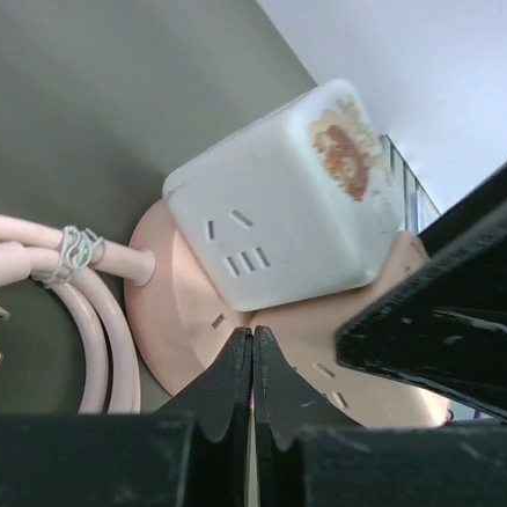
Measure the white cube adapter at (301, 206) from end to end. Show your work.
Physical span: about 7.1 cm
Edge pixels: (201, 262), (383, 162)
Apparent span = sqrt((383 - 201)^2 + (262 - 162)^2) = 208 px
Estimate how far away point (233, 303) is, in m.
0.153
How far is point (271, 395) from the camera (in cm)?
8.9
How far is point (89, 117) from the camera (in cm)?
17.6
